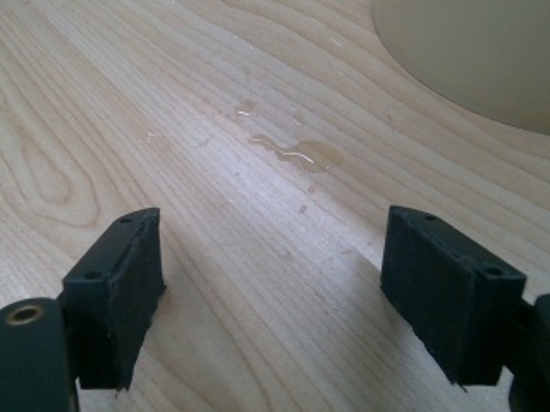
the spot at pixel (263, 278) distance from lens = 0.106 metres.
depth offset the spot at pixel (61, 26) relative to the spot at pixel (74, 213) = 0.046 metres.
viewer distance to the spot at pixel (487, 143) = 0.139 metres.
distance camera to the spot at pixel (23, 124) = 0.128 metres.
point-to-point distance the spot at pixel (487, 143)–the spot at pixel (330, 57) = 0.068 metres.
